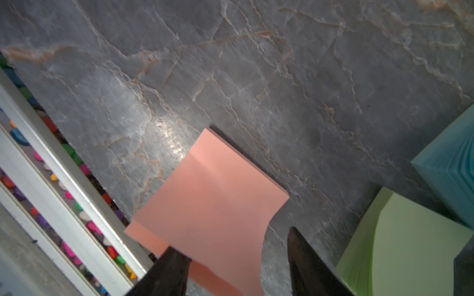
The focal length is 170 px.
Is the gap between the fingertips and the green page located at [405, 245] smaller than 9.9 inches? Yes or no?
Yes.
